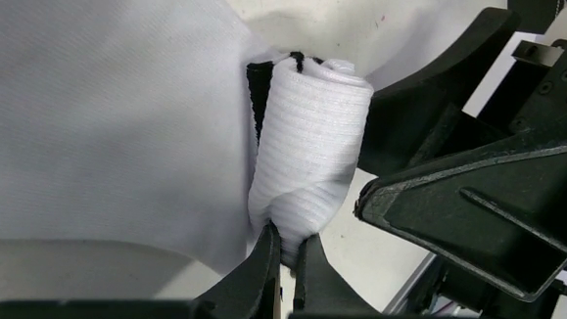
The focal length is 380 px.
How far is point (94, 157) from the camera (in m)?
0.103
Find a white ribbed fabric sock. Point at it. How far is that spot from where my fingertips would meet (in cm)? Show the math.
Where the fingertips would meet: at (295, 236), depth ≈ 14.9 cm
White ribbed fabric sock: at (317, 107), depth ≈ 12.4 cm
Ahead = object depth - fingertip depth = 12.4 - 14.9 = -2.5 cm
Right of the fingertips ≈ 0.8 cm
Down from the fingertips ≈ -4.4 cm
Straight-line distance = sqrt(ahead^2 + right^2 + down^2) = sqrt((-2.5)^2 + 0.8^2 + (-4.4)^2) = 5.1 cm
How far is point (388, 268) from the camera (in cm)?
35.6
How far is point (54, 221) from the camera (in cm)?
10.0
